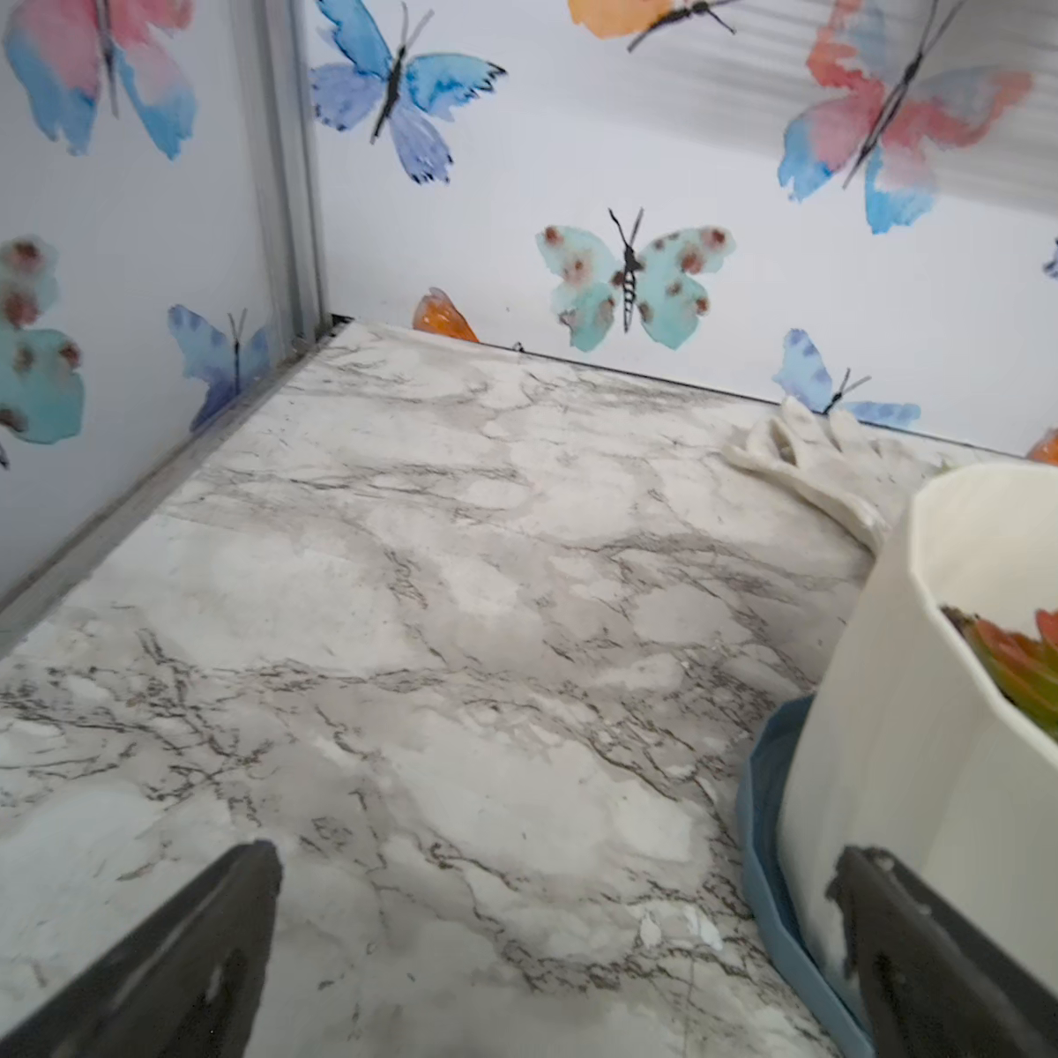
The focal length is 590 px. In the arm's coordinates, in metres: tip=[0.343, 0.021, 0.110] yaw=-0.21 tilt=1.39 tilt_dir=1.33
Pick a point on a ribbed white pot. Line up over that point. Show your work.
Ribbed white pot: at (927, 773)
Going straight down, the gripper lands: below the image
Gap right in the image ~ 0.079 m
Gap up in the image ~ 0.025 m
Image right, in the arm's axes = (cos(yaw), sin(yaw)) = (cos(-0.21), sin(-0.21)) = (0.978, -0.208)
Image up, in the arm's axes = (-sin(yaw), cos(yaw)) = (0.208, 0.978)
Move = gap right * image right + gap up * image up = 0.079 * (0.978, -0.208) + 0.025 * (0.208, 0.978) = (0.082, 0.008) m
Goal = tip + move = (0.343, 0.021) + (0.082, 0.008) = (0.425, 0.029) m
Length of the move = sqrt(0.082**2 + 0.008**2) = 0.082 m
Lined up to begin with (within 0.02 m)? 0.082 >= 0.02, so no
